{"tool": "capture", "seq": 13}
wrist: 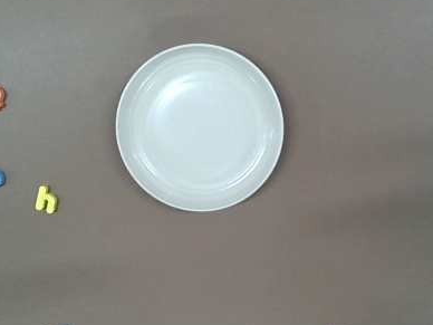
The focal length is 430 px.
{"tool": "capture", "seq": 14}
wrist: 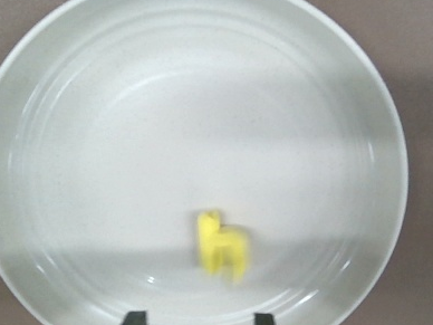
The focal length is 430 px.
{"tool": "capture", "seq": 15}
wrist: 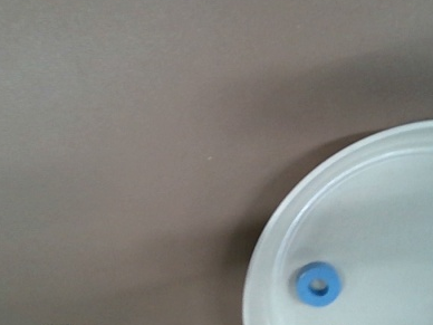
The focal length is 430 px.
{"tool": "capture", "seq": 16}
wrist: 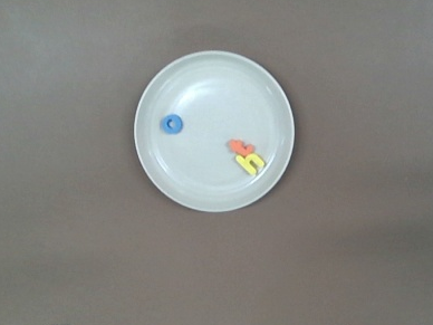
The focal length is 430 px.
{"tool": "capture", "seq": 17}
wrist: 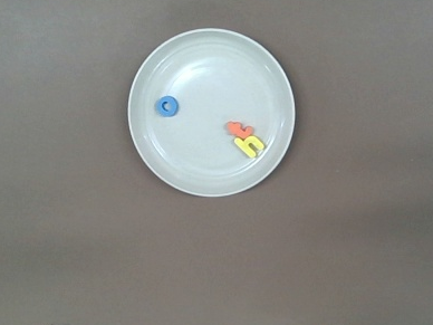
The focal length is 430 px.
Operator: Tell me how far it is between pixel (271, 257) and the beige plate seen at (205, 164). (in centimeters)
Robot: 15.3
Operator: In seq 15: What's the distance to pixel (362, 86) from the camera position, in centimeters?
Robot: 22.4
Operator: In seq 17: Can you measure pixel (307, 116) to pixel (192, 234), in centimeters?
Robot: 21.3
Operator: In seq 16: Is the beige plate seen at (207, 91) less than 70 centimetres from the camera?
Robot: yes
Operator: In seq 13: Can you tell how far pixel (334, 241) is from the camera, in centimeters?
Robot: 55.4
